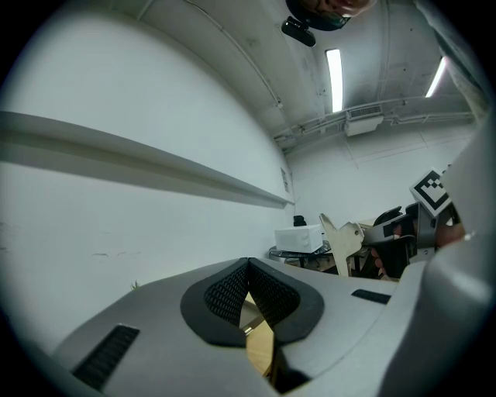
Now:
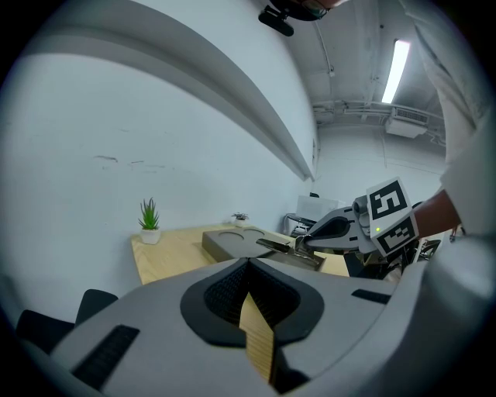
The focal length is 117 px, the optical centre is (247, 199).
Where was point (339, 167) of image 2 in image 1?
[314, 184]
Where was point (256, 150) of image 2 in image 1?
[218, 208]
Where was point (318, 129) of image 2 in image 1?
[285, 155]
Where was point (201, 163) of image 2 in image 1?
[168, 240]
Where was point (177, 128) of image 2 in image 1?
[144, 220]
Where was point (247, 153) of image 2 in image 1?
[210, 215]
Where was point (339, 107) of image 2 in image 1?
[296, 131]
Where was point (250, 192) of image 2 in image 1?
[221, 246]
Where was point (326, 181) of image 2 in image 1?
[306, 200]
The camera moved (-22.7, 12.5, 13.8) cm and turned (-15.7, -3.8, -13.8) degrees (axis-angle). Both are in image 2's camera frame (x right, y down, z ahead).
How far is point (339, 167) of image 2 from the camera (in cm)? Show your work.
Match in image 1: (314, 184)
Lens distortion: too large to triangulate
Depth by eye: about 252.7 cm
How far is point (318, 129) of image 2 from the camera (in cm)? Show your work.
Match in image 1: (285, 155)
Lens distortion: too large to triangulate
Depth by eye: about 288.9 cm
